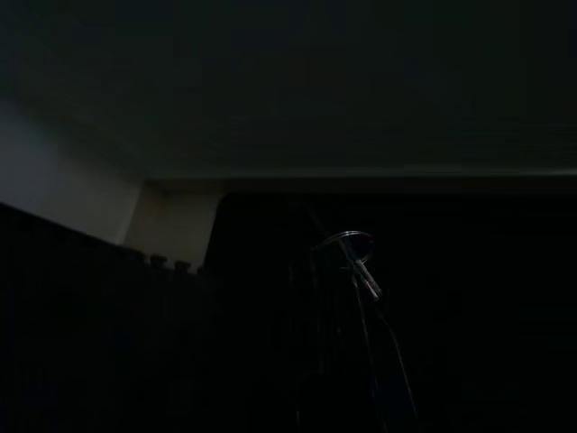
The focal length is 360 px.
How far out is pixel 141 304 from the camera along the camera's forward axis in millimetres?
807

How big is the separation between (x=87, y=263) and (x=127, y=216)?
0.210 m

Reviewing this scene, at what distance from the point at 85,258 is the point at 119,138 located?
0.290 meters

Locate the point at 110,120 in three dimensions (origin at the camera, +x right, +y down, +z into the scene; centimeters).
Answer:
(-37.8, -21.2, 77.7)

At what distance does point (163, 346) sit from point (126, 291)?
152 millimetres

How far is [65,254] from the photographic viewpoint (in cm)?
69.3

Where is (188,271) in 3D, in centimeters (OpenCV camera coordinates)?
(-22.9, 12.6, 85.8)

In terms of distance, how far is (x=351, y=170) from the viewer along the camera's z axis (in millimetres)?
775

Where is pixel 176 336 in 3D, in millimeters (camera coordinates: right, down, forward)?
(-252, 270, 832)

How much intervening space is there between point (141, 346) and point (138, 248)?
25.8 cm

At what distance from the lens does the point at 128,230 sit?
91.6 cm

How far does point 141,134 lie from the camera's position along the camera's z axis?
0.808m

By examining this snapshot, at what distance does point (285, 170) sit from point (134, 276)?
41.1 centimetres

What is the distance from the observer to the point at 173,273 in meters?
0.840

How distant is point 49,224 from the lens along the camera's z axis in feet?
2.214

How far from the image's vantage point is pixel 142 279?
81.4 centimetres

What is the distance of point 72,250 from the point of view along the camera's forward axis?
2.314 ft
